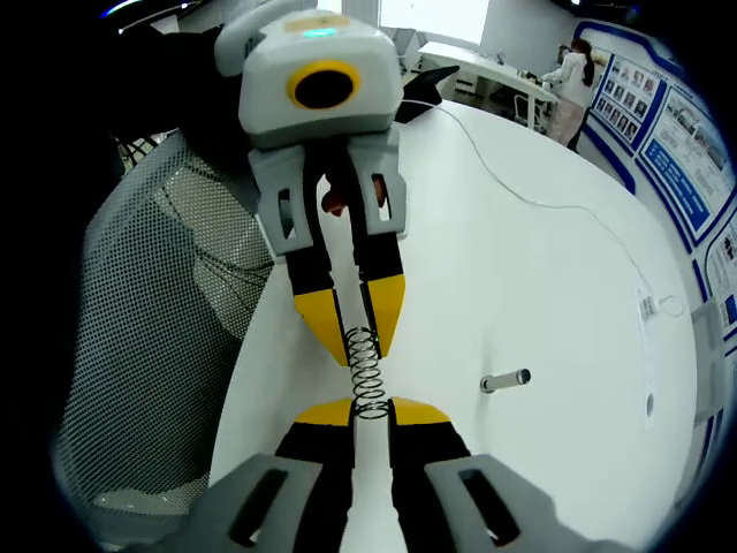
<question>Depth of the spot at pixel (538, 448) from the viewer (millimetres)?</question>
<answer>It's about 154 mm away.</answer>
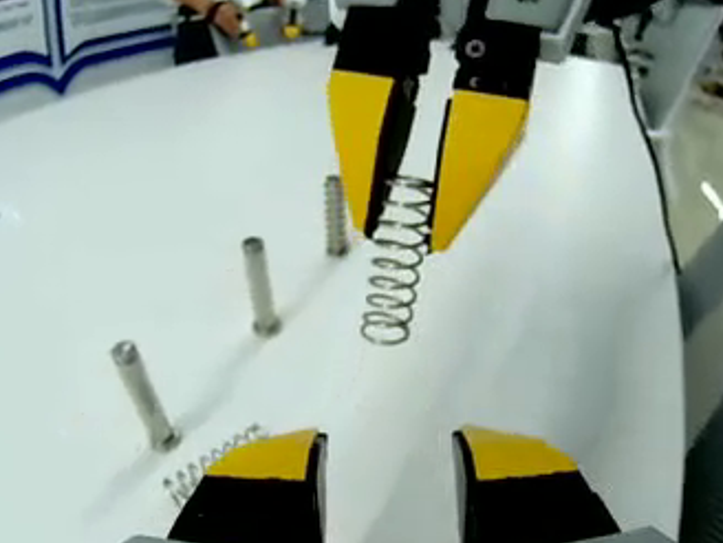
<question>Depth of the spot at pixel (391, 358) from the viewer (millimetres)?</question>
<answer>It's about 249 mm away.</answer>
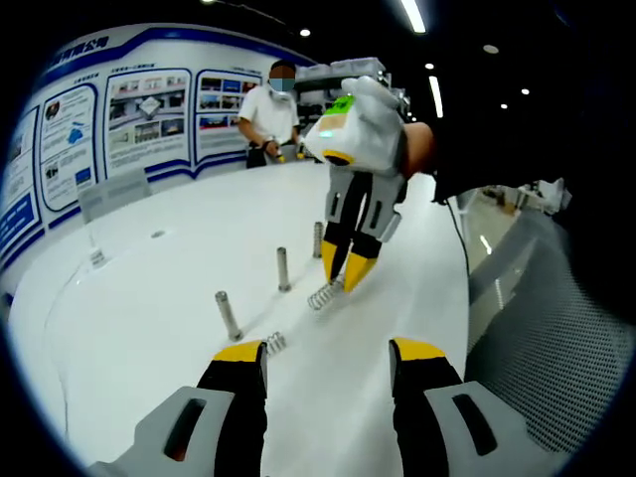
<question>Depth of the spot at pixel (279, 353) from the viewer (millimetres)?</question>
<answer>It's about 179 mm away.</answer>
